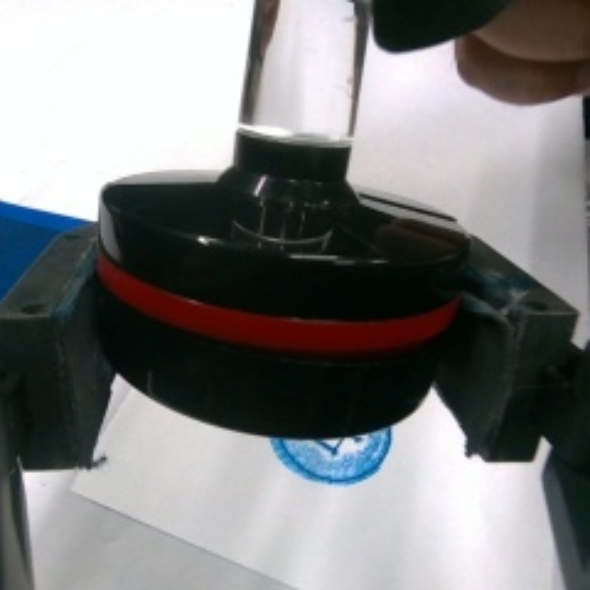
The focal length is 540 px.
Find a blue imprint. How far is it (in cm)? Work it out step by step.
Location: (335, 460)
Edges: (283, 463), (386, 454)
Apparent size = √((386 - 283)² + (463 - 454)²) = 103 px
Real size ≈ 3.5 cm
Depth = focal length × real size / apparent size = 540 × 3.5 / 103 = 18.3 cm
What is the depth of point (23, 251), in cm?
24.0
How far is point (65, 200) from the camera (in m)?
0.285
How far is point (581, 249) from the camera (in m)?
0.234
